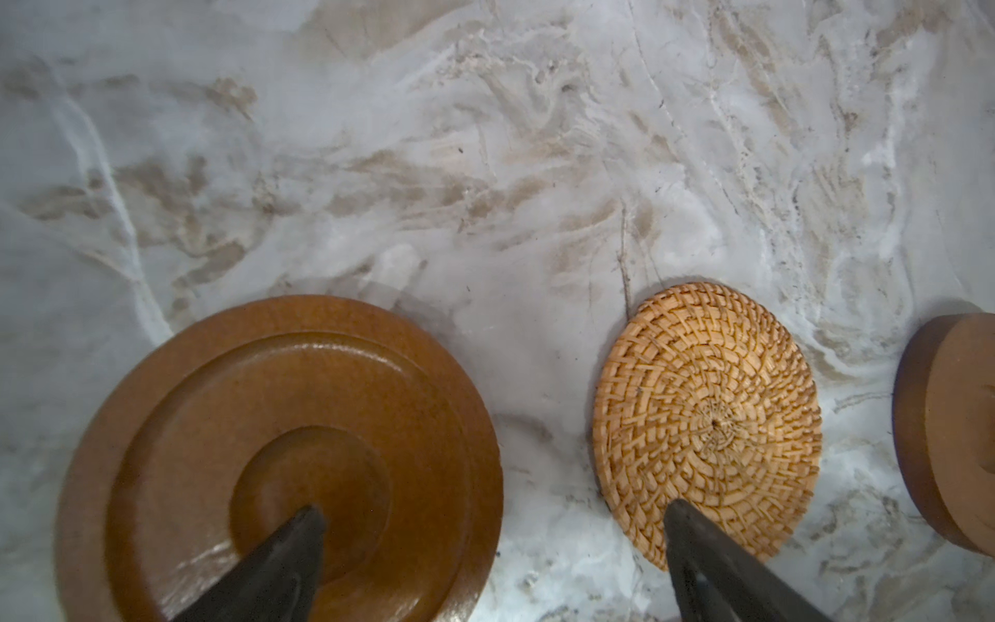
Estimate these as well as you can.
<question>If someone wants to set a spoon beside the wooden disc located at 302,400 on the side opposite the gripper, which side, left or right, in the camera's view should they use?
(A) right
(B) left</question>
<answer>B</answer>
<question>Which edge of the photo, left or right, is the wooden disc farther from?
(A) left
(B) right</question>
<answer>B</answer>
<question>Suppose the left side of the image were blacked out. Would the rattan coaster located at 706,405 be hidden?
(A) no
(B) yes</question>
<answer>A</answer>
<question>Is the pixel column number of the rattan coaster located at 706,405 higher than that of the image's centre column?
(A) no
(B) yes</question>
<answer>B</answer>
